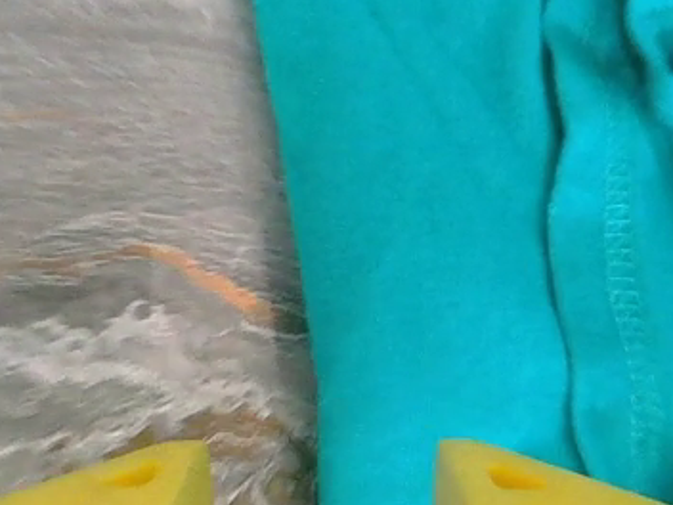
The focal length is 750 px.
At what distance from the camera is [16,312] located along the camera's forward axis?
0.117m

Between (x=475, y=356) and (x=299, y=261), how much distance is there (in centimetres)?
3.8

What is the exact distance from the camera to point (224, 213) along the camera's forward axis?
0.129 meters

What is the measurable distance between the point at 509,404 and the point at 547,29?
7.5 centimetres

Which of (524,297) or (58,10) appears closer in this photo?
(58,10)

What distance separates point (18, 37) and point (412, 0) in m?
0.072

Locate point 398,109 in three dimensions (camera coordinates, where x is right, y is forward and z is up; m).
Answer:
(0.011, 0.139, 0.027)

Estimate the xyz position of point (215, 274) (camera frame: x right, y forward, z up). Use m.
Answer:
(-0.021, 0.128, -0.004)

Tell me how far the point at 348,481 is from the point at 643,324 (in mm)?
66

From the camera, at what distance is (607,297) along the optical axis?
0.491ft

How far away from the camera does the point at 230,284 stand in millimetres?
129

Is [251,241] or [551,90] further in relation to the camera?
[551,90]

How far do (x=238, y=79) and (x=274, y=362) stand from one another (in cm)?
5.0

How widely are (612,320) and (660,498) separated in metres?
0.035

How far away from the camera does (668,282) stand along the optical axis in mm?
152

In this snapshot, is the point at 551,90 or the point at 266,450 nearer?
the point at 266,450

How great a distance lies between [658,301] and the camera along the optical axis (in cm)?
15.1

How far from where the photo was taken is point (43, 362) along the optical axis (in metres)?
0.118

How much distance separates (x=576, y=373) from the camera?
0.147m

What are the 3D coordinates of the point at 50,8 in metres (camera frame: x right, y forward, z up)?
(-0.048, 0.121, 0.041)

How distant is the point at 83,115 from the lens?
4.79 inches
